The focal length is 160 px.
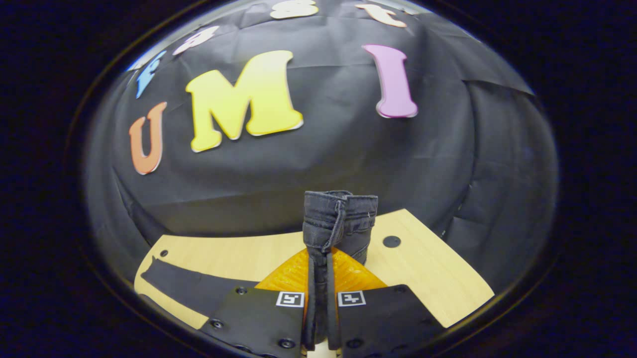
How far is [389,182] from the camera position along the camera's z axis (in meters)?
0.502

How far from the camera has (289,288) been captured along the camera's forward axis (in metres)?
0.074

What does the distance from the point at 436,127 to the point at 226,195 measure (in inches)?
29.71

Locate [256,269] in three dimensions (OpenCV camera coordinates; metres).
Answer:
(-0.174, 0.270, 0.360)

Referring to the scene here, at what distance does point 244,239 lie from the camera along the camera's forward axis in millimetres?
503

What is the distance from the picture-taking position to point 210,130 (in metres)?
0.359

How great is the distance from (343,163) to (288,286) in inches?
15.46

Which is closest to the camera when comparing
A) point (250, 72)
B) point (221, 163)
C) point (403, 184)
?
point (250, 72)

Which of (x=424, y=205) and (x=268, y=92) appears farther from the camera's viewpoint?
(x=424, y=205)

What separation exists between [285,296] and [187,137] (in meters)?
0.539

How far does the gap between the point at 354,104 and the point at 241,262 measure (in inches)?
23.60

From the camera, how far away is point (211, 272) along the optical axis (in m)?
0.327

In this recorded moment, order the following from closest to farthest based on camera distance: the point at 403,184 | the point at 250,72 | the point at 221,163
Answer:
the point at 250,72 → the point at 221,163 → the point at 403,184

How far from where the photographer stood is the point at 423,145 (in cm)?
45.0

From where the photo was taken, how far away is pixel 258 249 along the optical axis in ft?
1.458

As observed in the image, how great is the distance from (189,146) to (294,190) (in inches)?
14.75

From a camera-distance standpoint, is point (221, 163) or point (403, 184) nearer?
point (221, 163)

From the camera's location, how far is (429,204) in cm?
58.8

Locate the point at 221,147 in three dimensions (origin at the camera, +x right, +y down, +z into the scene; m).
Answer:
(-0.275, -0.113, 0.382)

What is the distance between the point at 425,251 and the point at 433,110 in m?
0.513

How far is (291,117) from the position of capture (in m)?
0.367

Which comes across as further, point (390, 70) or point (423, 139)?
point (423, 139)

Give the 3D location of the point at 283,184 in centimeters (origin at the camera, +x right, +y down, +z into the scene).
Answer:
(-10.0, 0.4, 44.2)
